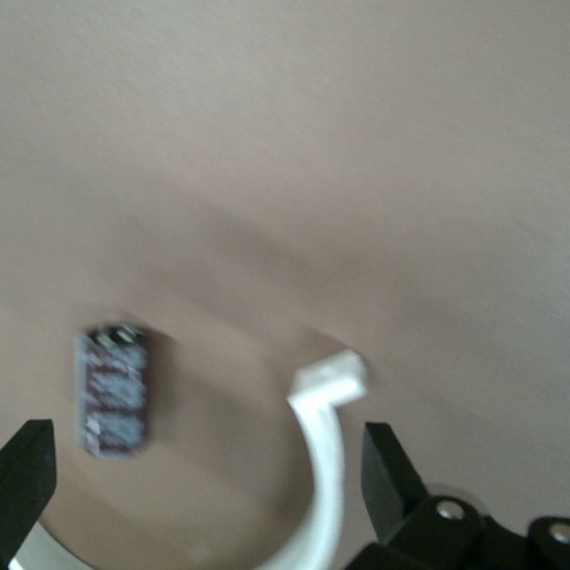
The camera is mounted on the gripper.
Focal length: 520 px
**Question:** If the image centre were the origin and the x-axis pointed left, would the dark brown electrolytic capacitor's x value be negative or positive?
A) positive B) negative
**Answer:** A

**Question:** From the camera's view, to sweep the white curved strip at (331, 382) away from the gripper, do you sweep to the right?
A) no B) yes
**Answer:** B

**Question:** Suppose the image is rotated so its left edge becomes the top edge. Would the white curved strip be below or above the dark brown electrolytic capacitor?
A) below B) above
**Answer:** A

